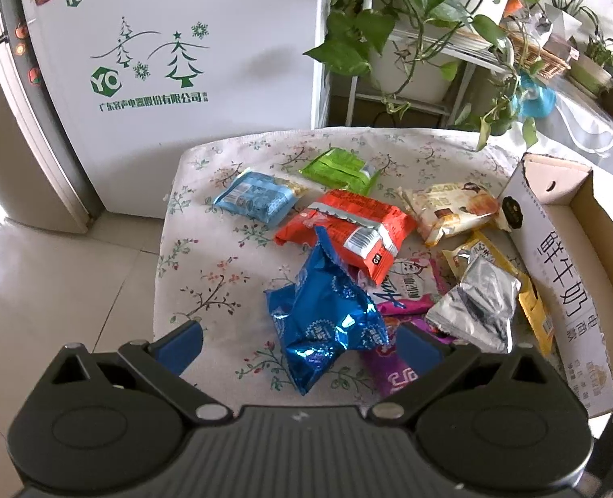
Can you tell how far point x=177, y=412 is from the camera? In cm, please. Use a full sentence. The camera sees point x=177, y=412 at a depth of 5.8 cm.
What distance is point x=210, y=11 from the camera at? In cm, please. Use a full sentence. In this image, the depth of point x=210, y=11 is roughly 26.4 cm.
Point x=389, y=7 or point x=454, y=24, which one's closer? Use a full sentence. Of point x=454, y=24 and point x=389, y=7, nearest the camera position is point x=454, y=24.
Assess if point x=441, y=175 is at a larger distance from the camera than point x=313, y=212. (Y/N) Y.
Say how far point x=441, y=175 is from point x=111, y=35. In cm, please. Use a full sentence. Taking depth into account, point x=441, y=175 and point x=111, y=35 are 51.2 cm apart.
